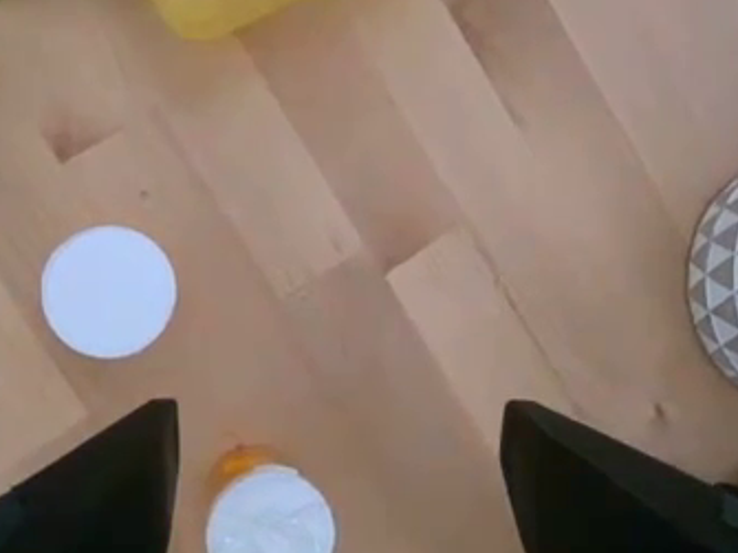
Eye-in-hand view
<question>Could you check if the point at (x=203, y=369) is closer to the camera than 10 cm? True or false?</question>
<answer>False.</answer>
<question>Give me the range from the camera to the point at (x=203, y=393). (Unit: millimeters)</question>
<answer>298 mm.</answer>
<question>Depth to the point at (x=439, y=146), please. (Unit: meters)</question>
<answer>0.336 m.</answer>
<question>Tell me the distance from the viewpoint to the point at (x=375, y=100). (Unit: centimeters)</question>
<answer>32.9 cm.</answer>
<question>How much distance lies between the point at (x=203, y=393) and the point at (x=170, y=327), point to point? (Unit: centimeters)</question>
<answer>3.2 cm.</answer>
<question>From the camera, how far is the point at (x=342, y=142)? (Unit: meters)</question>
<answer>0.324 m.</answer>
